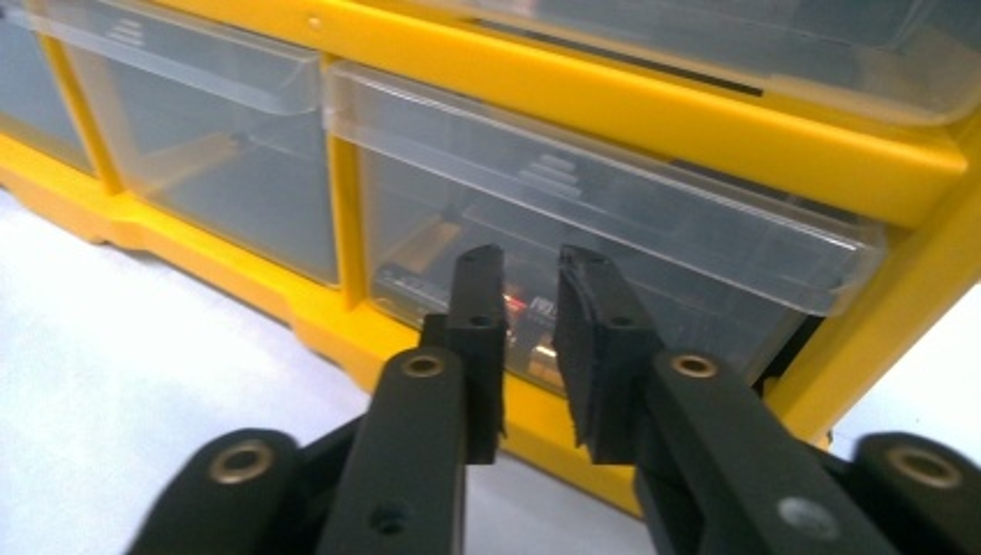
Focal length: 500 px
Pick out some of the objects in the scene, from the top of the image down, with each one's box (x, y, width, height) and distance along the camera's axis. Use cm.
yellow drawer cabinet: [0, 0, 981, 509], 7.3 cm
clear plastic drawer: [28, 0, 310, 284], 15.1 cm
clear plastic drawer: [329, 62, 555, 317], 9.3 cm

